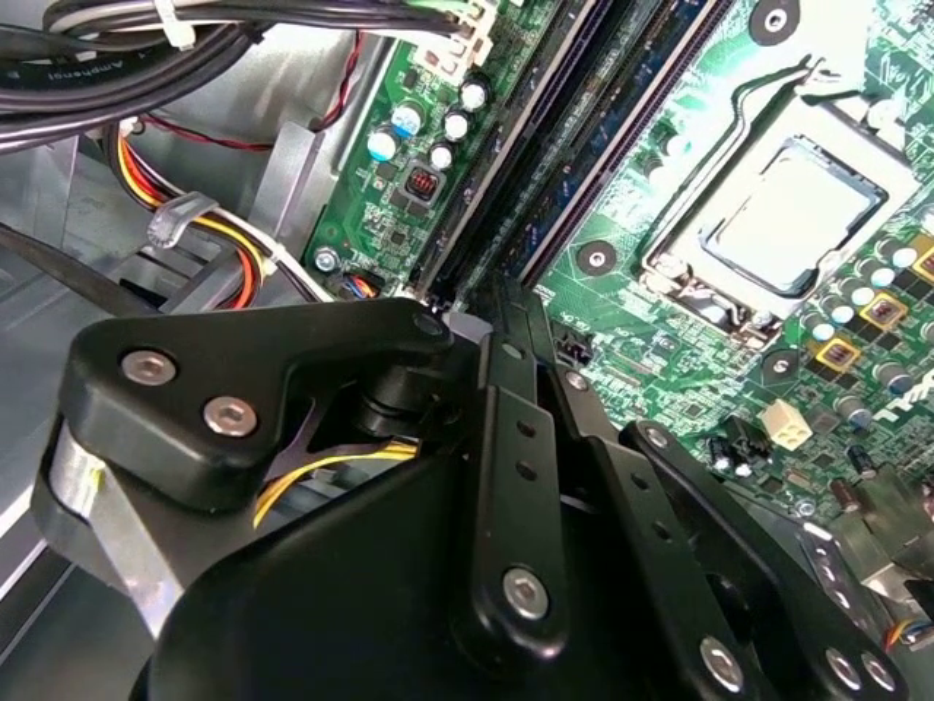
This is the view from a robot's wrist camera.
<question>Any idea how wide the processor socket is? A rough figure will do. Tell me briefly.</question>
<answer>The processor socket: about 52 mm.</answer>
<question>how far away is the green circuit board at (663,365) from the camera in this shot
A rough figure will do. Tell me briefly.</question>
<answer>I'd say 197 mm.</answer>
